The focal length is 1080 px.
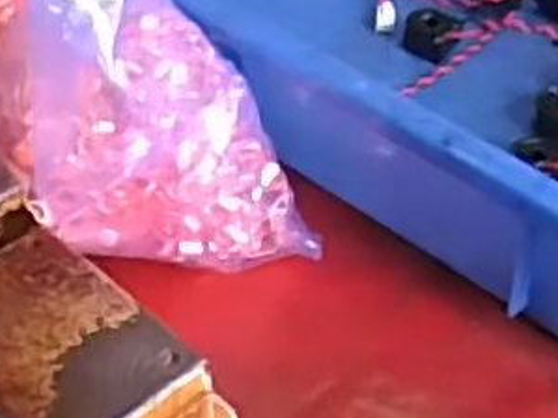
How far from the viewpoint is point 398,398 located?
38.1 cm

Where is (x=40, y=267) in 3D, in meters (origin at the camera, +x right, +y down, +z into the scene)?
(-0.075, 0.018, 0.344)

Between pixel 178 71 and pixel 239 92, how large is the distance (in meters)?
0.030

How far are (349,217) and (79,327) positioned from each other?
0.147m

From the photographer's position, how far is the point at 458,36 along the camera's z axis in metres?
0.514

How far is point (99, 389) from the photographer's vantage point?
310 millimetres

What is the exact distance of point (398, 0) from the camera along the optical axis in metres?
0.535

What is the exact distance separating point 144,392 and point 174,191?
3.96 inches

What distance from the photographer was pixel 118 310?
0.330 m

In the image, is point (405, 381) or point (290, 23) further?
point (290, 23)

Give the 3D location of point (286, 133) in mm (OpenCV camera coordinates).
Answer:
(3, -31, 445)

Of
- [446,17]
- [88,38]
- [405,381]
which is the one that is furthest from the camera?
[446,17]

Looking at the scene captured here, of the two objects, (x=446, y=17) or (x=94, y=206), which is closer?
(x=94, y=206)

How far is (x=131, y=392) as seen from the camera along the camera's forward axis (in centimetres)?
30.8

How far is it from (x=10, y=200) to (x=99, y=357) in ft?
0.221

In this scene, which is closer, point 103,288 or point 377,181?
point 103,288

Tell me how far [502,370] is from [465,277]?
1.56 inches

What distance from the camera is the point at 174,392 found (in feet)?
1.028

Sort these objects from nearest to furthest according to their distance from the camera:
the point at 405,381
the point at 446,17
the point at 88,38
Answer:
the point at 88,38 < the point at 405,381 < the point at 446,17

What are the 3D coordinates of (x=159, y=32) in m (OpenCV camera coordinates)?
(-0.042, -0.063, 0.386)

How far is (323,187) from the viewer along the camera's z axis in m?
0.442

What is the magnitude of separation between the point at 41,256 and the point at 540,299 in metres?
0.174

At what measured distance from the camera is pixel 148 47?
0.382m
